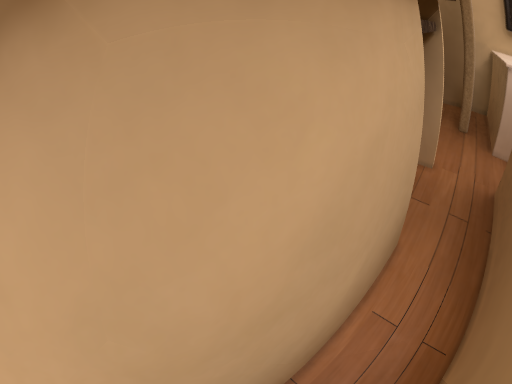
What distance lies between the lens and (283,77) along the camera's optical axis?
0.443ft

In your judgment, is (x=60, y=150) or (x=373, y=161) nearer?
(x=60, y=150)

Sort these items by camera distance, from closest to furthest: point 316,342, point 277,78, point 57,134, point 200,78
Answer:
point 57,134 < point 200,78 < point 277,78 < point 316,342

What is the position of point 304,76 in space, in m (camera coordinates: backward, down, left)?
(-0.147, -0.087, -0.036)

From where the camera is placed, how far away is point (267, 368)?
35.6cm

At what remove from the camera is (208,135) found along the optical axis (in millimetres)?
117

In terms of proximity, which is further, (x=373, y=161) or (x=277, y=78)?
(x=373, y=161)

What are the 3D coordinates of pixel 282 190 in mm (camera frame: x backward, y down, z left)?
(-174, -1, -21)

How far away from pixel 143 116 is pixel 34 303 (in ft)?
0.428

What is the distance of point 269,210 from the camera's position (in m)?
0.173

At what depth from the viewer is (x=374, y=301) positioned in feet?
2.401

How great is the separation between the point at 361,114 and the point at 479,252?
112.0cm

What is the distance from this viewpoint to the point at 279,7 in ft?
0.362

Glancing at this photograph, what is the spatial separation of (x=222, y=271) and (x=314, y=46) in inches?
7.53

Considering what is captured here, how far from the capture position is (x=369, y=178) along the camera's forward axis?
0.298m

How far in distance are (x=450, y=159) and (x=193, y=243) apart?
5.827ft

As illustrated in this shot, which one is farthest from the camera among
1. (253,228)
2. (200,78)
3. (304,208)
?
(304,208)

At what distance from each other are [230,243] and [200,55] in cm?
12.5

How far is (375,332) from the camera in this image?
0.635 metres

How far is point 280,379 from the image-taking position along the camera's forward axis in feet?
1.658

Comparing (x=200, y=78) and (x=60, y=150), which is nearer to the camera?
(x=60, y=150)

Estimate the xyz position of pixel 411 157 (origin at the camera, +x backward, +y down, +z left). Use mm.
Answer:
(-490, -94, -423)

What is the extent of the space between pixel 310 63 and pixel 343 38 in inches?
2.45
